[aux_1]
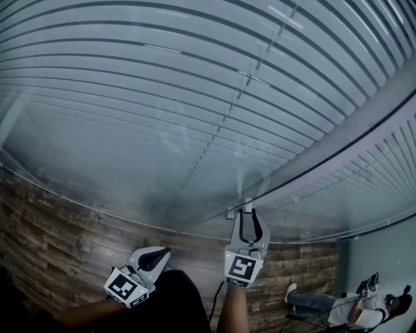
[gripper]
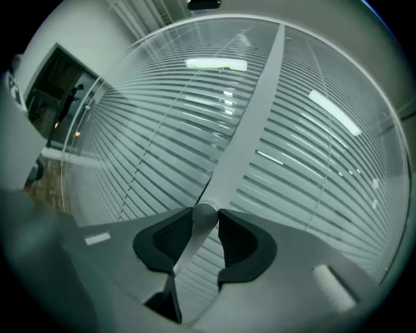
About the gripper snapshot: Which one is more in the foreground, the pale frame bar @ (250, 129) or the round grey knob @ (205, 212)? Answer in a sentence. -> Between the pale frame bar @ (250, 129) and the round grey knob @ (205, 212), the one closer to the camera is the round grey knob.
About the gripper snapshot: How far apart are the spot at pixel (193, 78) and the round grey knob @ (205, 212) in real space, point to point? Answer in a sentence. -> The estimated distance from the round grey knob @ (205, 212) to the spot at pixel (193, 78) is 297 mm.
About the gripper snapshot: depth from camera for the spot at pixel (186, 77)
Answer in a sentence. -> Looking through the camera, the spot at pixel (186, 77) is about 210 mm away.
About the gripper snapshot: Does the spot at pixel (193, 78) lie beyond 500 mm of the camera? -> no
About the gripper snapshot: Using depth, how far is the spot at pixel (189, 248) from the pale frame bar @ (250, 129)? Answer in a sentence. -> From the spot at pixel (189, 248) to the pale frame bar @ (250, 129) it is 184 mm.
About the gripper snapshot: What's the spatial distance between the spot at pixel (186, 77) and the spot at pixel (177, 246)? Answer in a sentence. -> Going straight from the spot at pixel (186, 77) to the spot at pixel (177, 246) covers 338 mm.
